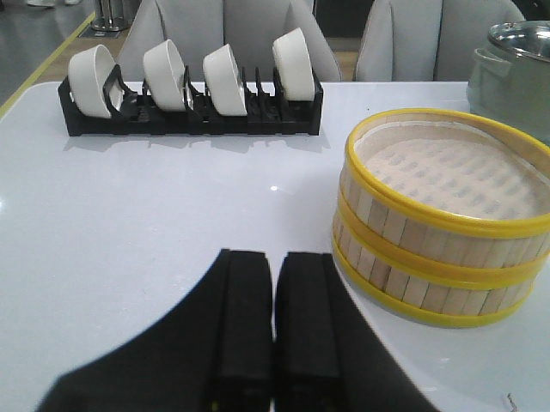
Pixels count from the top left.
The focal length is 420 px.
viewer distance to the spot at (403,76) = 41.5in
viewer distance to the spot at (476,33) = 40.8in
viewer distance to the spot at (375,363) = 3.0in
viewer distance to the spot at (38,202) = 20.9in
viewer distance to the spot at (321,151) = 26.4in
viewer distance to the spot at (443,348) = 15.4in
